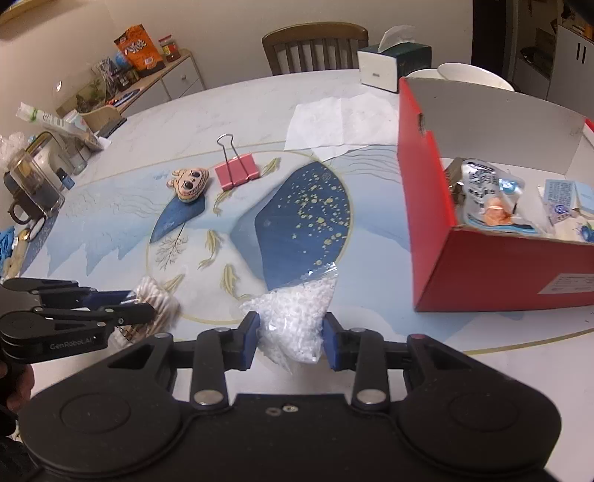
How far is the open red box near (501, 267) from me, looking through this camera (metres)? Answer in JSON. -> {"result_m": 0.134}
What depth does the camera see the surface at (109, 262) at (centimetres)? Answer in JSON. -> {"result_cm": 32.2}
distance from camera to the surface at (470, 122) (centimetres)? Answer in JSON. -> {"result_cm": 24.7}
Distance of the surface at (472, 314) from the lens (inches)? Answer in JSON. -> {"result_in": 7.7}
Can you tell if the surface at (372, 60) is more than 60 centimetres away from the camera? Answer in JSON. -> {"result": false}
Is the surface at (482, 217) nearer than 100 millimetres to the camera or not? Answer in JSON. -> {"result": false}
